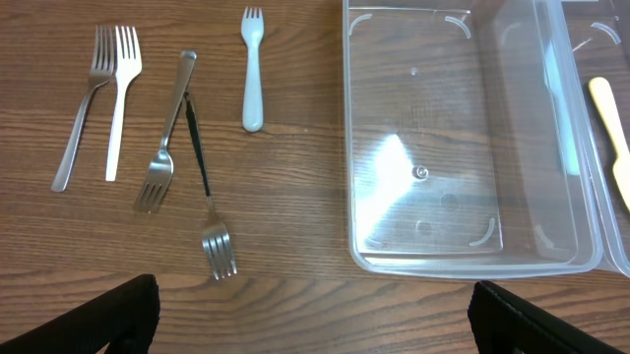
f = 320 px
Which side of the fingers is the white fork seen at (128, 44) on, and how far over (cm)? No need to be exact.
left 21
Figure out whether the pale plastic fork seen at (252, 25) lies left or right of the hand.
left
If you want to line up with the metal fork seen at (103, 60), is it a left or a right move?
left
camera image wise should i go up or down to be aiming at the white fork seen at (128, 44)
up
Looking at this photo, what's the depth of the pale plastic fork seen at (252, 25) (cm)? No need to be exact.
37
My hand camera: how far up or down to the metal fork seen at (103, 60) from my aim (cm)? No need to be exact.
up 3
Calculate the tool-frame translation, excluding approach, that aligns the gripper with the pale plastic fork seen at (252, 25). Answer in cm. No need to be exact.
left 7, up 7
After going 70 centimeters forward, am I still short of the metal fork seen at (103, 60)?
no
